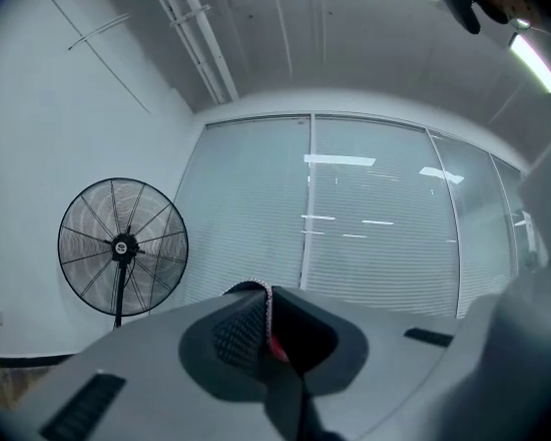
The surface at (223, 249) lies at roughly 0.902 meters from the camera.
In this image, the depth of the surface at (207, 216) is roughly 0.987 meters.
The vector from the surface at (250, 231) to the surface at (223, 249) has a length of 0.206 meters.
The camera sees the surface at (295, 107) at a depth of 1.173 meters.
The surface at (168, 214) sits 0.803 meters from the camera.
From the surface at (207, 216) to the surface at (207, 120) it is 1.094 meters.
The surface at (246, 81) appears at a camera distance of 1.454 meters.
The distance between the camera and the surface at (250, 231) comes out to 0.914 meters.
